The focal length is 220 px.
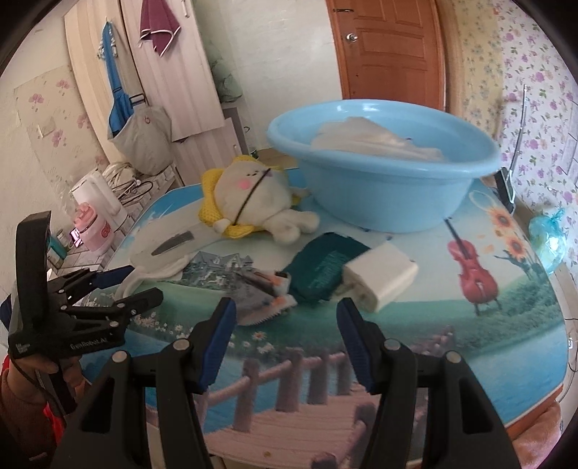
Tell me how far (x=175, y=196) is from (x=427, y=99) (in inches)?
74.02

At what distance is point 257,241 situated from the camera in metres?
0.23

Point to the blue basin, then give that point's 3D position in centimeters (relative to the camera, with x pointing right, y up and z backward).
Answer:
[383, 180], at (6.6, 4.2, -13.6)

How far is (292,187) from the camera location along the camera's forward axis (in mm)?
248

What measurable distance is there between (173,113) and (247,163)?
2.803 ft

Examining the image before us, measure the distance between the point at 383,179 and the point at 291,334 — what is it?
0.12m

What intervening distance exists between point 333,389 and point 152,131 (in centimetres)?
102.0

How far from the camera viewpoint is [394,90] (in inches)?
47.33

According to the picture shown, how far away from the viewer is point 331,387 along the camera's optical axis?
0.382ft

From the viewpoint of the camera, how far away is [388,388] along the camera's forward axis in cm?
5.1

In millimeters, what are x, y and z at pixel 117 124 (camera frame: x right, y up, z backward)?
(-712, 503, -632)

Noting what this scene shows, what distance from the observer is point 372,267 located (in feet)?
0.48

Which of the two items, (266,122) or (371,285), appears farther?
(266,122)

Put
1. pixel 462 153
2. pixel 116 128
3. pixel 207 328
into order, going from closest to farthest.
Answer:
1. pixel 207 328
2. pixel 462 153
3. pixel 116 128

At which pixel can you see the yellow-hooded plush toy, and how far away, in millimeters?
[253, 195], 201 millimeters

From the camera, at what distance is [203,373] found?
0.06 m

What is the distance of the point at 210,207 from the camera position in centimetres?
21.2

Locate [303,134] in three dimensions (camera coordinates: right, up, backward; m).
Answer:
(0.022, 0.137, -0.254)

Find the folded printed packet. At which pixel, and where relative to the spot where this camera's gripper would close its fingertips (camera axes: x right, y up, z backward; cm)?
[264,289], offset (-1.6, 0.6, -1.5)

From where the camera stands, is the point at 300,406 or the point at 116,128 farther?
the point at 116,128
